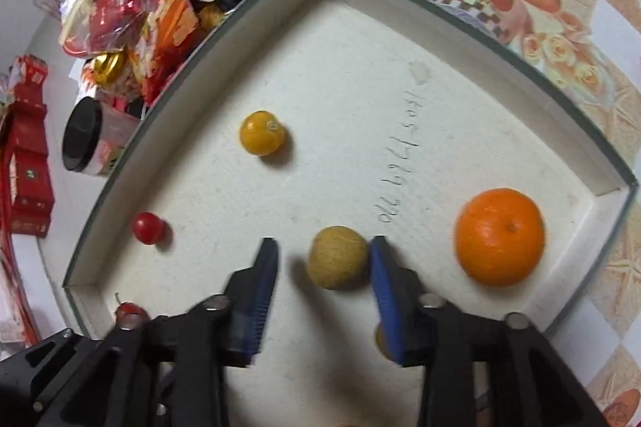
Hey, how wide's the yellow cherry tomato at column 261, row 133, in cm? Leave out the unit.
2.0
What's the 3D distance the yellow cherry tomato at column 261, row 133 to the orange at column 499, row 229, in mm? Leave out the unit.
106
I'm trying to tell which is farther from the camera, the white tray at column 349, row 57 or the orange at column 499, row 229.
white tray
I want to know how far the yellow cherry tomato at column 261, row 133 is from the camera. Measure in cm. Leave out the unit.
13.3
